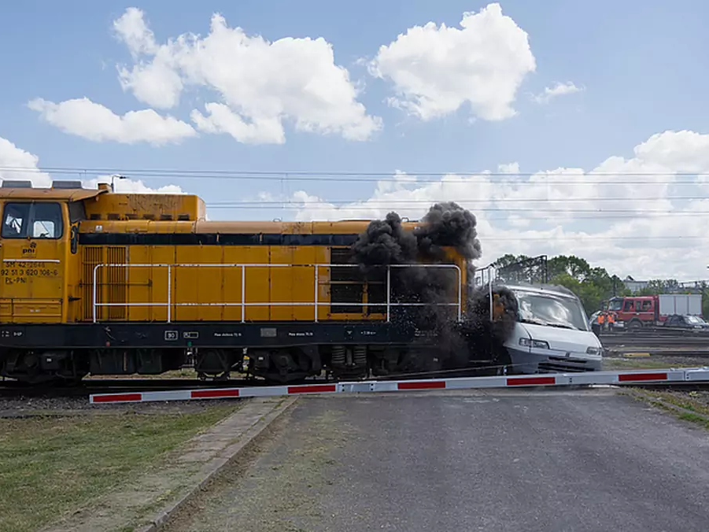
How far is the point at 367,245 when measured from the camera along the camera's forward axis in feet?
45.4

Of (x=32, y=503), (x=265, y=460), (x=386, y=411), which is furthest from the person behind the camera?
(x=386, y=411)

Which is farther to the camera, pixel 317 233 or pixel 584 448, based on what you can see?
pixel 317 233

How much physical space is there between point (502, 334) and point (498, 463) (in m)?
7.05

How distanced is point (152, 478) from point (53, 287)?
8.16 metres

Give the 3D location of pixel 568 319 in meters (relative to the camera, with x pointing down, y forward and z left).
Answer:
(1.13, 15.44, -4.55)

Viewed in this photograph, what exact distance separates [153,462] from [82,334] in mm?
6846

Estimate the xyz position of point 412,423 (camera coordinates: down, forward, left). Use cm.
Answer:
(210, 971, -78)

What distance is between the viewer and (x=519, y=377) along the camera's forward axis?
10.2 m

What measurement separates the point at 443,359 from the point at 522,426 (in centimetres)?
463

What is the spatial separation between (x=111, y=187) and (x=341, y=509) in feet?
35.9

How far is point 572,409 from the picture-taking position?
35.6 feet

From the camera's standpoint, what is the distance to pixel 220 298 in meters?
14.3

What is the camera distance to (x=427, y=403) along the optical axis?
1142 centimetres

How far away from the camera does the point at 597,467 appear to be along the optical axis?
713cm

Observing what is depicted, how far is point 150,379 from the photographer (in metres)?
15.4

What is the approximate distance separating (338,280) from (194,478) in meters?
8.23

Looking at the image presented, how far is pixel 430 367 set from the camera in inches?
553

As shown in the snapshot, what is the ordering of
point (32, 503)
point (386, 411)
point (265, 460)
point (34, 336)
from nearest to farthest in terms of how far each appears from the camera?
point (32, 503), point (265, 460), point (386, 411), point (34, 336)

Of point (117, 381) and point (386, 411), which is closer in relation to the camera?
point (386, 411)

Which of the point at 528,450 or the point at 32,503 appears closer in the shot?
the point at 32,503

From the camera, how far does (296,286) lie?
14.4 m

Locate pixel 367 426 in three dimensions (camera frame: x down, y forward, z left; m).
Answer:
(2.10, 9.48, -0.16)
